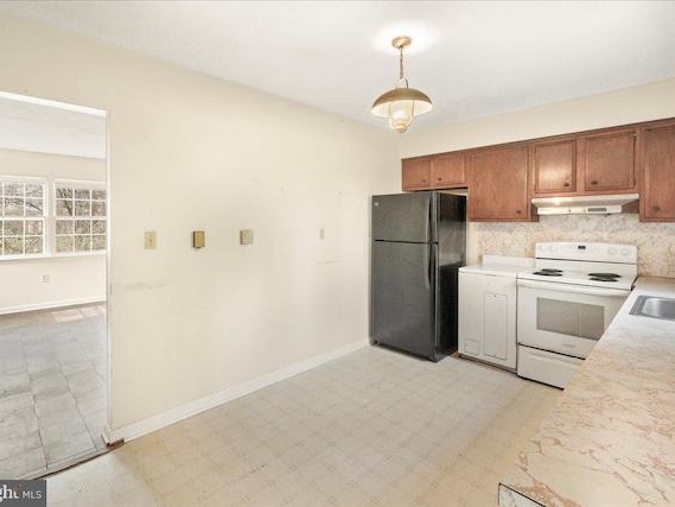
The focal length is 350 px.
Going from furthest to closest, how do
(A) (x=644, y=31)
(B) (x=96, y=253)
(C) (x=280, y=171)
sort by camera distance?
1. (B) (x=96, y=253)
2. (C) (x=280, y=171)
3. (A) (x=644, y=31)

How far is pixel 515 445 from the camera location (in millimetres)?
2159

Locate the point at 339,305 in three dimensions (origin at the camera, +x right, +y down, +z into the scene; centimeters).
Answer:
(3, 54, 366)

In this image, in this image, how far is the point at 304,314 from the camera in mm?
3327

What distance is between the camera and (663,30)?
6.44ft

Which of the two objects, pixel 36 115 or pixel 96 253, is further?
pixel 96 253

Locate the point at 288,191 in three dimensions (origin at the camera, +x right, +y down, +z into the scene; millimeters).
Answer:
(-429, -546, 3134)

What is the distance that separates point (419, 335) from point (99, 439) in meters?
2.67

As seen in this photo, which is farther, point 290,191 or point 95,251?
point 95,251

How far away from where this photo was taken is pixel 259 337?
299 centimetres

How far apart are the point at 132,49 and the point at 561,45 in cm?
267

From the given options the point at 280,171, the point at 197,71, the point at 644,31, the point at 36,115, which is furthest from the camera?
the point at 36,115

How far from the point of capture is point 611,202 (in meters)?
2.81

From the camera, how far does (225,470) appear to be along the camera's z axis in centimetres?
200

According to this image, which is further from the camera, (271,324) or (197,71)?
(271,324)

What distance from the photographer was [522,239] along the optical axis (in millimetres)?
3578

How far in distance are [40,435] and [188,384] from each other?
0.91 meters

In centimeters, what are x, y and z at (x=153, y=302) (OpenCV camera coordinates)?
(-123, 33, 239)

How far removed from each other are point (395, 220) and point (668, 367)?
8.77 ft

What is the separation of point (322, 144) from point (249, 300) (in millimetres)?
1622

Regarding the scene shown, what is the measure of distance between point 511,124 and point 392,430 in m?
2.94

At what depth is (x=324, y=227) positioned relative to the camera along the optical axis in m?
3.46

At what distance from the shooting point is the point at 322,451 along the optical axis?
2154 mm
